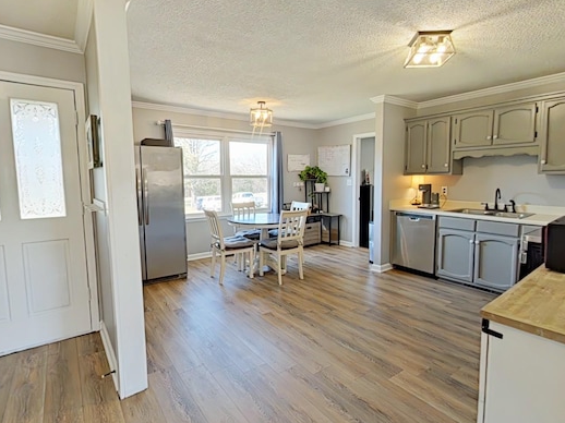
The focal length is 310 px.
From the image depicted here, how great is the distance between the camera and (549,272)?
1520 millimetres

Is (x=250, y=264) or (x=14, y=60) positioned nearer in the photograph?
(x=14, y=60)

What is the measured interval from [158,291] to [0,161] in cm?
203

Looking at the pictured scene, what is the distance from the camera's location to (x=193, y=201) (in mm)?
5130

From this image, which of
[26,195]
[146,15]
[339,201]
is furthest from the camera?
[339,201]

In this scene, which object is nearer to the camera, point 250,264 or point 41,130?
point 41,130

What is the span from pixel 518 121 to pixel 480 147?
1.47ft

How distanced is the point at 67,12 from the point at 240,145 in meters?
3.58

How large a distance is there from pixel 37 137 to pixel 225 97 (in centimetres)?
226

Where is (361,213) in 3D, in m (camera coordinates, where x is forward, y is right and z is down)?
(5.85, 1.51, 0.03)

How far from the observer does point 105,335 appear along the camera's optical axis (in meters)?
2.51

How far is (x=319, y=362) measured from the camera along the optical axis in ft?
7.42

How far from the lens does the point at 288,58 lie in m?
2.76

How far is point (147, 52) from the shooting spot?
8.77 ft

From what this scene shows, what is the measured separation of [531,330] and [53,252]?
307 cm

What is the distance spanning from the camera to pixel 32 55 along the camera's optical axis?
2.37 meters

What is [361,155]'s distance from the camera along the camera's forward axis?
234 inches

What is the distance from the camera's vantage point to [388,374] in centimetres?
211

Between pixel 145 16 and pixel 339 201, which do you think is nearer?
pixel 145 16

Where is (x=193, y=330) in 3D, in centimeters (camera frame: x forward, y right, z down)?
(276, -78, 105)

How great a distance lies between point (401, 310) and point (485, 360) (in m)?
2.07

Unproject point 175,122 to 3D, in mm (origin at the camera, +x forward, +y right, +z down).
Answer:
(4782, -1663, -1384)

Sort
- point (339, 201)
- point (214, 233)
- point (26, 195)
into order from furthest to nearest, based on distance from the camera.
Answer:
1. point (339, 201)
2. point (214, 233)
3. point (26, 195)
